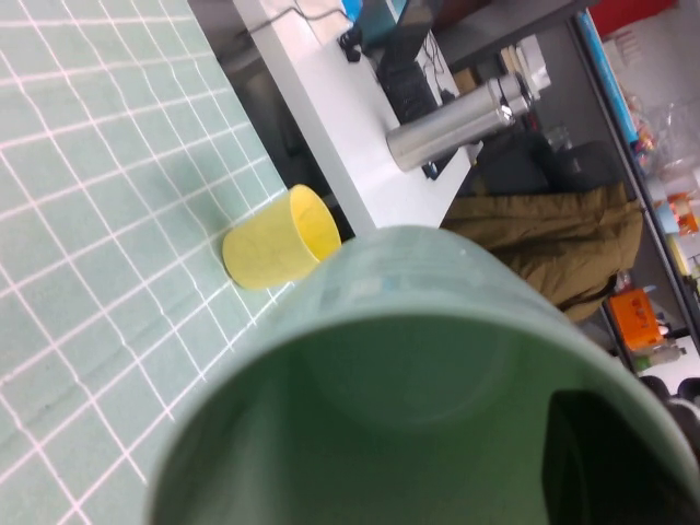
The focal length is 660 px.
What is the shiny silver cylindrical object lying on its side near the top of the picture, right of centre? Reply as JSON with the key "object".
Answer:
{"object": "metal flask"}
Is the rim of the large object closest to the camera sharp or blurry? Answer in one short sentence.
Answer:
The rim of the closest object looks blurry.
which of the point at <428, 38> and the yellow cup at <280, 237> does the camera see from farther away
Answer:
The point at <428, 38>
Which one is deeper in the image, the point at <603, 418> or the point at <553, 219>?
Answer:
The point at <553, 219>
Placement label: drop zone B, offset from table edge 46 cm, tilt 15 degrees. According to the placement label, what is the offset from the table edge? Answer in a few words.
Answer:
46 cm
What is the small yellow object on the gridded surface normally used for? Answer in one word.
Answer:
Drinking
